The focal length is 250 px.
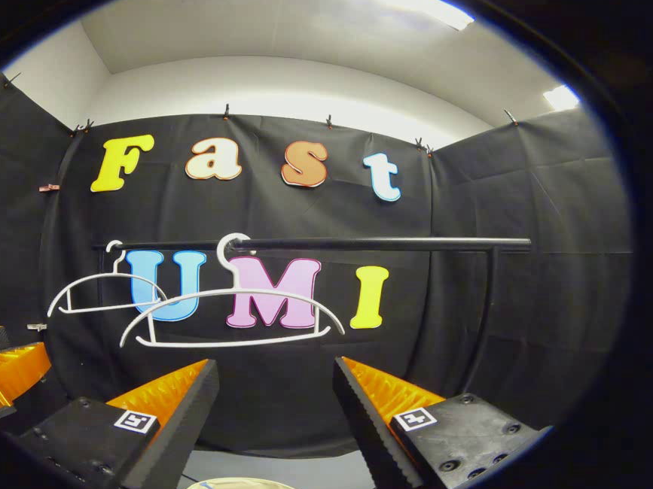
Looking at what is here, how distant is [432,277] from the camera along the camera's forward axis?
116.0 centimetres

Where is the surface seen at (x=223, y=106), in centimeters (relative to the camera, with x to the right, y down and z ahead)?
(-48.8, -84.6, 99.7)

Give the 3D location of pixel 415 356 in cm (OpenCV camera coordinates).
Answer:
(51.3, 66.0, 111.4)

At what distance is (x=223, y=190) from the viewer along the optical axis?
82.7 cm

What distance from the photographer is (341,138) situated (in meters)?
1.06

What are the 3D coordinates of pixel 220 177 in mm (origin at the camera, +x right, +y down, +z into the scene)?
(-392, -300, 825)

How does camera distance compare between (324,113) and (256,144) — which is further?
(324,113)

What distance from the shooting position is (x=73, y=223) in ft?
1.81

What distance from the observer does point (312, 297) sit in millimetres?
917

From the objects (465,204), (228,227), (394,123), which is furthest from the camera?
(394,123)

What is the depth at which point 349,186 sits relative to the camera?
1.03 metres

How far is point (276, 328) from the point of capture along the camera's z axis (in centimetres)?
86.5

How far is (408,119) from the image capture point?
4.972 ft

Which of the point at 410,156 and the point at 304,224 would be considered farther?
the point at 410,156

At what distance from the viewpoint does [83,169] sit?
1.893 ft

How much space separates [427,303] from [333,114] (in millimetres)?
1243

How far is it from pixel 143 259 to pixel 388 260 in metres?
1.01

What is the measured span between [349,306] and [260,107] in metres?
1.23

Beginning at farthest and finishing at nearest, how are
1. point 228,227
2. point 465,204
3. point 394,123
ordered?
point 394,123
point 465,204
point 228,227

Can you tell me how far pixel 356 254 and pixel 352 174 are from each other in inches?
15.72

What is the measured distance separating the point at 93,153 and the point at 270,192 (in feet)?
2.78

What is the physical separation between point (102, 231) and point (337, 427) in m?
1.53
